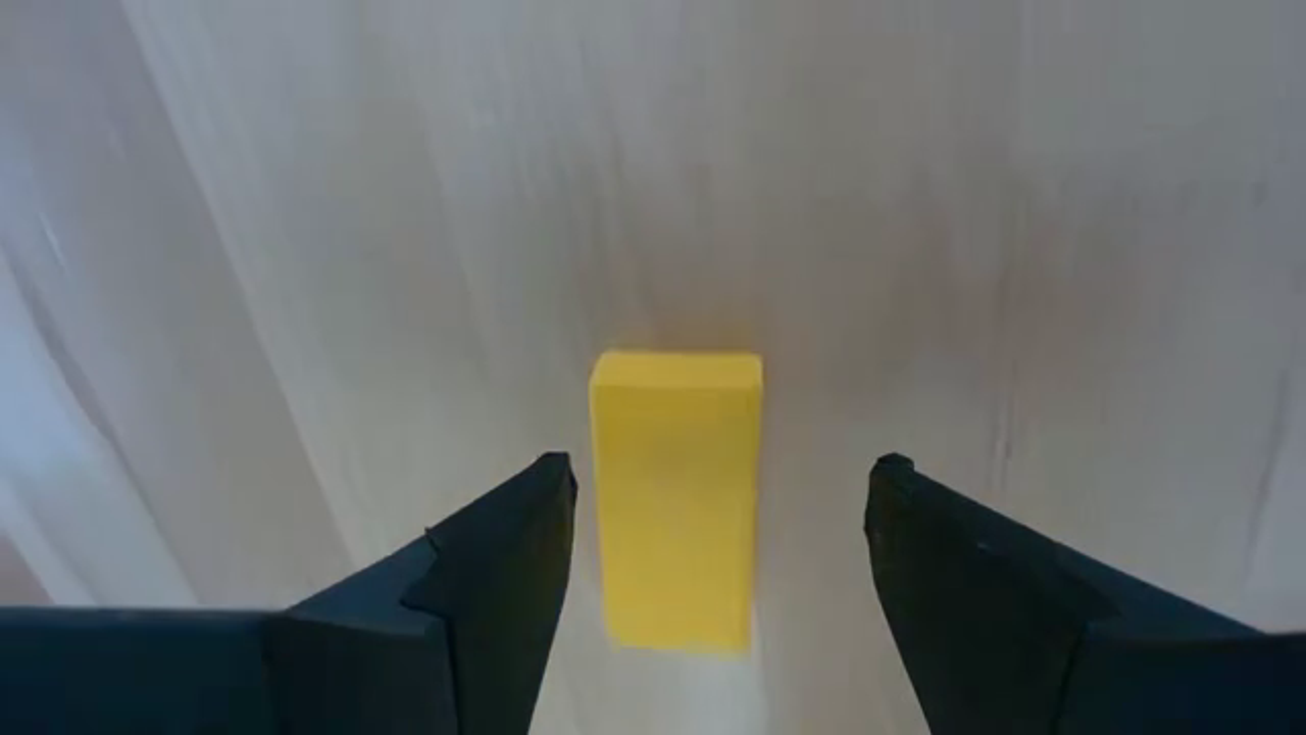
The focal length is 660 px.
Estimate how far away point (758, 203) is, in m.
0.110
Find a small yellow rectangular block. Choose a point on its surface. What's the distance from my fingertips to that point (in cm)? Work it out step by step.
Where the fingertips would meet: pixel (720, 490), depth ≈ 11.0 cm
Small yellow rectangular block: pixel (676, 497), depth ≈ 11.4 cm
Forward = object depth - fingertip depth = 11.4 - 11.0 = 0.4 cm
Right of the fingertips ≈ -0.7 cm
Down from the fingertips ≈ 0.2 cm
Distance = √(forward² + right² + down²) = √(0.4² + (-0.7)² + 0.2²) = 0.8 cm
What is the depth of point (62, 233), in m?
0.130
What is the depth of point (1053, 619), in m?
0.061
